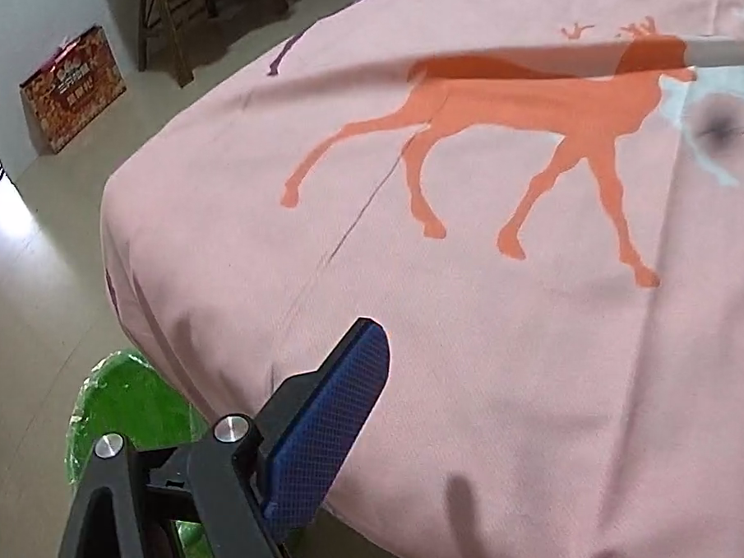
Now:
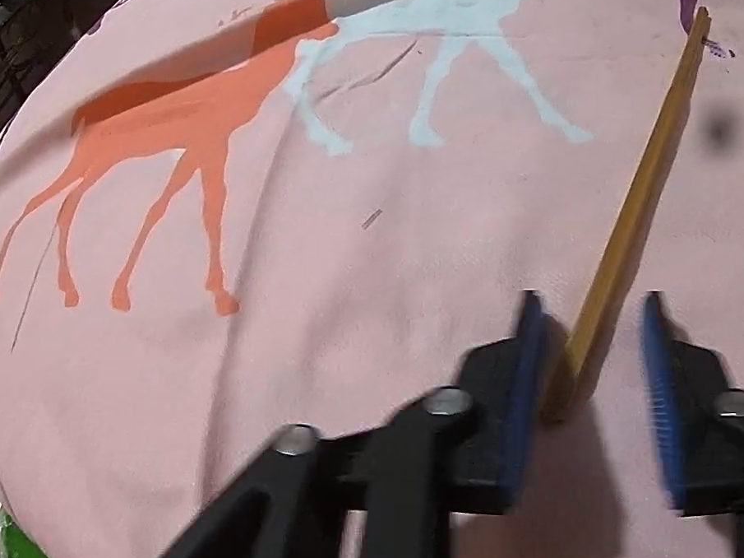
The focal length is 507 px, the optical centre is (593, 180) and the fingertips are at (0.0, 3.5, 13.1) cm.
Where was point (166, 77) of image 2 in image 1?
[527, 65]
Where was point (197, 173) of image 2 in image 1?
[584, 161]
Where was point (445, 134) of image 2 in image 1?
out of view
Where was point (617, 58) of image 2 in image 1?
out of view
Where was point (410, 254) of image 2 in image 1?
out of view
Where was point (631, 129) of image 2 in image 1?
out of view
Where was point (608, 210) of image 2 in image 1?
out of view
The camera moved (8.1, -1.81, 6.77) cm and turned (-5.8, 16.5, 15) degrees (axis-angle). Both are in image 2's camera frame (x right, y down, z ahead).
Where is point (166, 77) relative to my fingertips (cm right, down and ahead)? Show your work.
Match in image 1: (527, 65)
Lens distortion: too large to triangulate
Depth ≈ 18.4 cm
Right of the camera ≈ -21.6 cm
Down from the camera ≈ -5.2 cm
Offset = (right, down, depth) - fingertips = (-21.6, -5.2, 18.4) - (0.0, 3.5, 13.1) = (-21.6, -8.7, 5.3) cm
Is that point where the fingertips would close? no
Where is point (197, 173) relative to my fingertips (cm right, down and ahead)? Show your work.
Match in image 1: (584, 161)
Lens distortion: too large to triangulate
Depth ≈ 15.4 cm
Right of the camera ≈ -15.5 cm
Down from the camera ≈ -0.3 cm
Offset = (right, down, depth) - fingertips = (-15.5, -0.3, 15.4) - (0.0, 3.5, 13.1) = (-15.5, -3.8, 2.3) cm
Is that point where the fingertips would close? no
